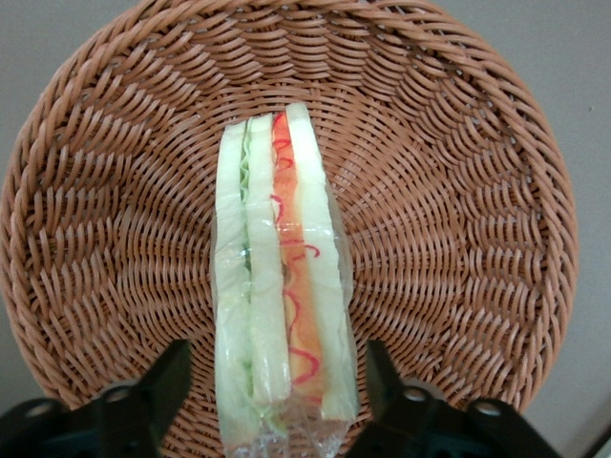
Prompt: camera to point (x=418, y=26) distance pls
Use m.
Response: It's 0.161 metres away.

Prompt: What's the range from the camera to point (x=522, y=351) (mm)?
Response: 197 millimetres from the camera.

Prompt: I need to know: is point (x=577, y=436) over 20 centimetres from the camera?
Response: yes

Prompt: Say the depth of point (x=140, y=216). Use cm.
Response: 22.4 centimetres, roughly.

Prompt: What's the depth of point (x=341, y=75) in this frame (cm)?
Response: The camera is 20.0 centimetres from point (x=341, y=75).

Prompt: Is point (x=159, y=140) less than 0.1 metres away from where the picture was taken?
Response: no

